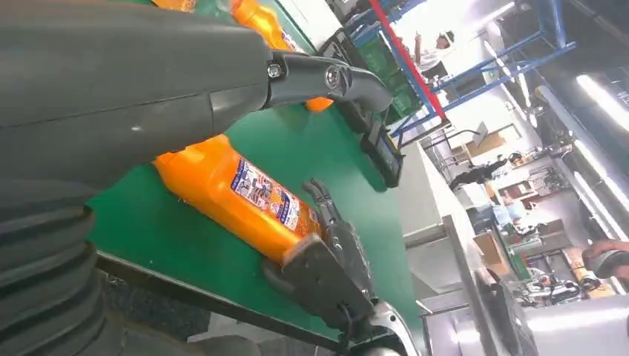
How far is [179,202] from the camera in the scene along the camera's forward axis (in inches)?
13.23

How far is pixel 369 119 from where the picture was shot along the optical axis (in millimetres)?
932

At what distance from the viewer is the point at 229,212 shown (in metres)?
0.327

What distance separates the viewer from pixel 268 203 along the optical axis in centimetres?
35.3

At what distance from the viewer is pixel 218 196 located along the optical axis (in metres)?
0.315

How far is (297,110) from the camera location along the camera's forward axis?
0.684 metres

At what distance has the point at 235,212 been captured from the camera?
328 millimetres

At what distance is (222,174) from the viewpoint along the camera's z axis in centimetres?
31.4

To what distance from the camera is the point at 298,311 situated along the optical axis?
1.394ft
